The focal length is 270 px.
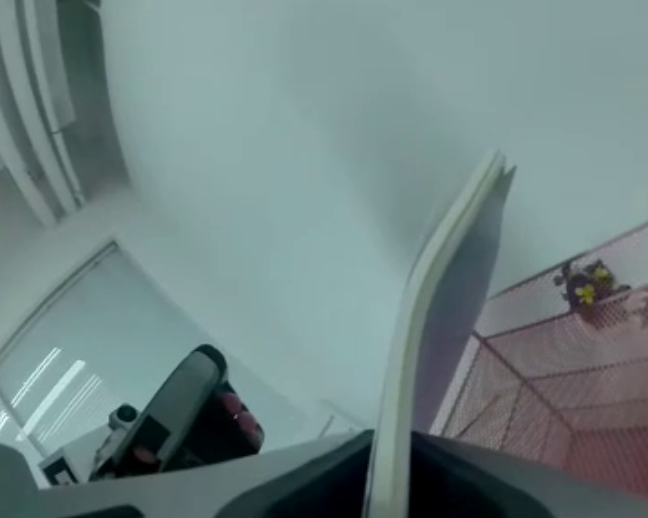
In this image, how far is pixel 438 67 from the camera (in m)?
0.340

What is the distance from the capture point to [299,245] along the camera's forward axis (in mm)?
763

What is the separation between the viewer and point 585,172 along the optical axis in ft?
0.888

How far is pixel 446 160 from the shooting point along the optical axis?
41.0 cm

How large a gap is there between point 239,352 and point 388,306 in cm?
94.4

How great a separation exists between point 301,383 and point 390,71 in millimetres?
1335

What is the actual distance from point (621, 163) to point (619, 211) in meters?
0.069

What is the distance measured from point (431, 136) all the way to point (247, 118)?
0.442 meters

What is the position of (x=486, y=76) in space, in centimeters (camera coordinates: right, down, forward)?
(20.5, -26.1, 30.6)

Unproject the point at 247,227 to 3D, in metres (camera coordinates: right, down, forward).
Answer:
(-0.243, -0.101, 0.885)

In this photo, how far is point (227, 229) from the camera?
97.0 cm

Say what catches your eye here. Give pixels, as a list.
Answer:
- notebook (424, 372)

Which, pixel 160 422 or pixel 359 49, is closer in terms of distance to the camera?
pixel 160 422

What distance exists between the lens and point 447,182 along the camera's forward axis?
42.5 centimetres

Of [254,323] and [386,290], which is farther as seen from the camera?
[254,323]

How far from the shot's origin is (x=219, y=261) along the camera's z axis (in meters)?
1.135

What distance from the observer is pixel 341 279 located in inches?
28.68

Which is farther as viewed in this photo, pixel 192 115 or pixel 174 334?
pixel 174 334
